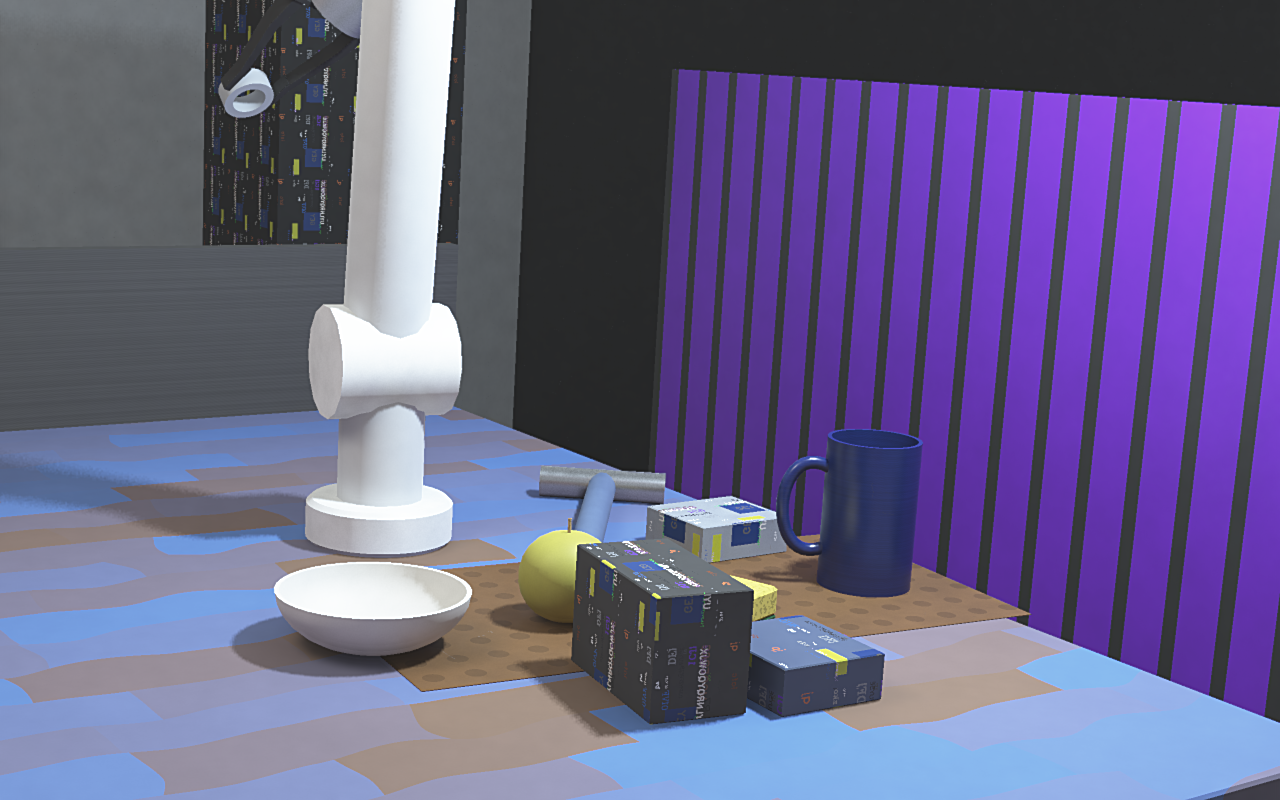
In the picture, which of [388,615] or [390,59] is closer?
[388,615]

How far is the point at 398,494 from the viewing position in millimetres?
1401

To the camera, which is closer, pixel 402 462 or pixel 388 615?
pixel 388 615

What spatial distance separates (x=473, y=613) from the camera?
125.9 cm

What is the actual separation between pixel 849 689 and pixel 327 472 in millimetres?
682

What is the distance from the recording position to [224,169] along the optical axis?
102.76 inches

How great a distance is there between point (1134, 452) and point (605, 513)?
481mm

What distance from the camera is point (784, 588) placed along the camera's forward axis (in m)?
1.364

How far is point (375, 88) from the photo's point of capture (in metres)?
1.323

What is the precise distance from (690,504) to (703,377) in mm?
640

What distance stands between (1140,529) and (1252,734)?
0.496 m

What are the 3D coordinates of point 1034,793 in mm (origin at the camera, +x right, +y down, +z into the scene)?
(217, 217, 1000)

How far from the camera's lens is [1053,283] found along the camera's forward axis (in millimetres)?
1661

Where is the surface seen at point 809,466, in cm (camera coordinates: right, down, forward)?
(12.7, 5.0, 136.0)

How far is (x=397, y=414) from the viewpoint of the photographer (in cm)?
138.7

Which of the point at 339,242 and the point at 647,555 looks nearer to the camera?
the point at 647,555

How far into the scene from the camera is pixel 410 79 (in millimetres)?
1319
